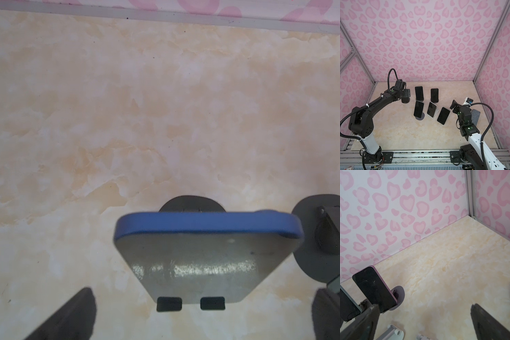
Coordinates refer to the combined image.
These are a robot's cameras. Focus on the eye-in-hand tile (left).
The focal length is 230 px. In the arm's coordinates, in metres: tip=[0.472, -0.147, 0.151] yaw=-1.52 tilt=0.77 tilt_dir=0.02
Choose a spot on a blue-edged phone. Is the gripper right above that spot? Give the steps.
Blue-edged phone: at (203, 256)
Going straight down, the gripper lands at: (198, 287)
Offset right in the picture ≈ 0.001 m
Offset up in the picture ≈ 0.017 m
Picture right, in the arm's axes = (cos(yaw), sin(yaw)) = (cos(-1.52), sin(-1.52)) = (0.051, -0.999)
Picture up, in the arm's axes = (-sin(yaw), cos(yaw)) = (0.999, 0.051)
Move = offset right * picture right + offset up * picture up = 0.001 * (0.051, -0.999) + 0.017 * (0.999, 0.051) = (0.017, 0.000) m
New position = tip + move = (0.472, -0.147) + (0.017, 0.000) = (0.489, -0.147) m
Length of the move = sqrt(0.017^2 + 0.000^2) = 0.017 m
Lined up (within 0.02 m)? 0.017 < 0.02, so yes
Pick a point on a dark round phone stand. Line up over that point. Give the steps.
Dark round phone stand: at (190, 204)
Going straight down, the gripper lands at: (198, 287)
Offset right in the picture ≈ -0.006 m
Offset up in the picture ≈ 0.061 m
Picture right, in the arm's axes = (cos(yaw), sin(yaw)) = (cos(-1.52), sin(-1.52)) = (0.051, -0.999)
Picture up, in the arm's axes = (-sin(yaw), cos(yaw)) = (0.999, 0.051)
Move = offset right * picture right + offset up * picture up = -0.006 * (0.051, -0.999) + 0.061 * (0.999, 0.051) = (0.061, 0.009) m
New position = tip + move = (0.472, -0.147) + (0.061, 0.009) = (0.533, -0.138) m
Length of the move = sqrt(0.061^2 + 0.009^2) = 0.062 m
Lined up before moving (within 0.02 m)? 0.062 >= 0.02, so no
